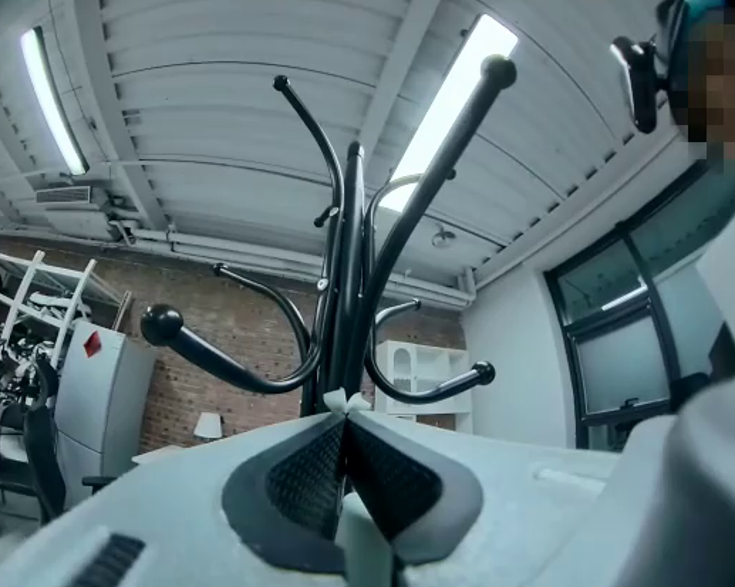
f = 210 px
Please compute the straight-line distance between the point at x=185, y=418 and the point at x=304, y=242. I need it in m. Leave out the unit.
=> 2.08
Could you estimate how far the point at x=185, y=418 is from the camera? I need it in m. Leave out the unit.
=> 1.27
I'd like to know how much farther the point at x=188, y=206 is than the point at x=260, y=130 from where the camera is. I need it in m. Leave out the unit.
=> 0.49
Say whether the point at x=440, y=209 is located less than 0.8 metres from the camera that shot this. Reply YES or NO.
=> NO
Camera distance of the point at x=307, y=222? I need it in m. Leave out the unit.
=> 2.00
